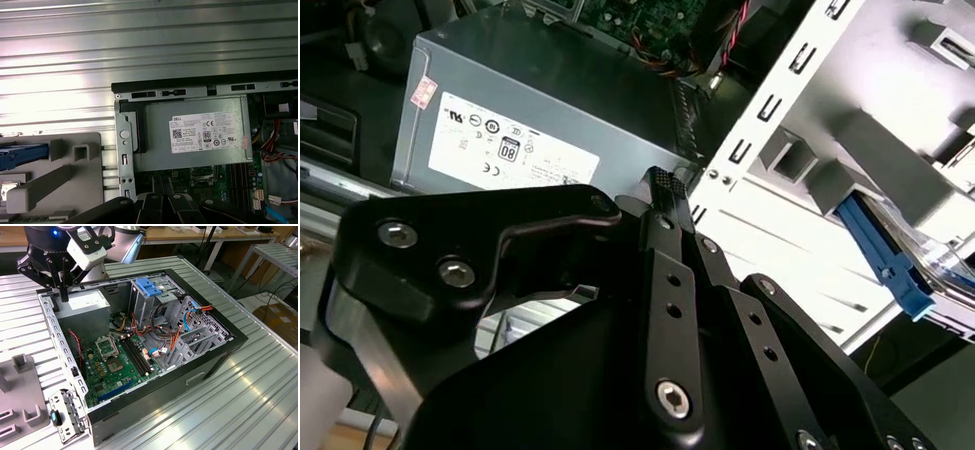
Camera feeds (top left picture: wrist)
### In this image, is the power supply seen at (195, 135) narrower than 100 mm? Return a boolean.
true

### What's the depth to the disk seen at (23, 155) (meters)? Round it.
0.26 m

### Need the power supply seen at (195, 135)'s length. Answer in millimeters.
120 mm

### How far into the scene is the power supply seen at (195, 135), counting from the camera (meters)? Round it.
0.21 m

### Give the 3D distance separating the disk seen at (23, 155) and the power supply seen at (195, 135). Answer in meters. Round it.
0.24 m

